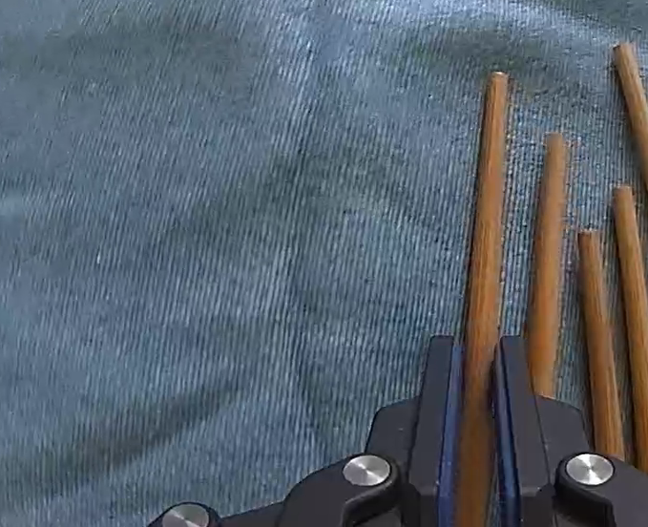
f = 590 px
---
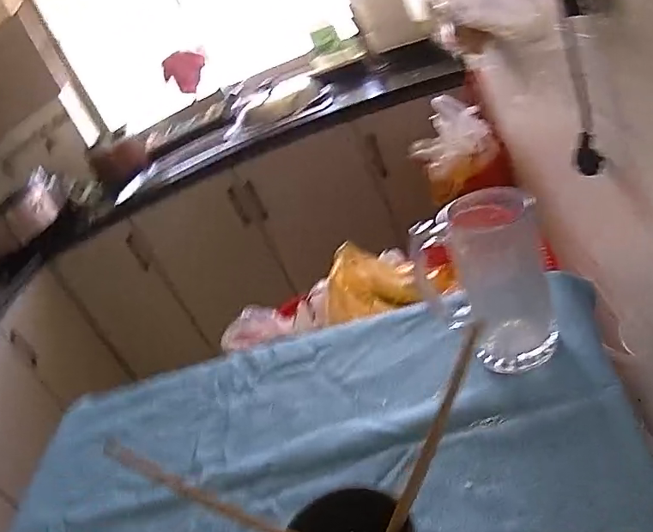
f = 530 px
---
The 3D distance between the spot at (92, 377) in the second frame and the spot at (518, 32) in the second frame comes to 65.0 inches.
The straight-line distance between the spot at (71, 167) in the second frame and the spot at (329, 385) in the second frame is 75.3 inches.
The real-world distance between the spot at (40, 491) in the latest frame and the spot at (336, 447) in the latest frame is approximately 16.6 inches.
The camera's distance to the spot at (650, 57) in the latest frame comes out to 14.8 inches.
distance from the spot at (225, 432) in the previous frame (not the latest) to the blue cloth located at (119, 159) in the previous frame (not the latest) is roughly 2.6 inches
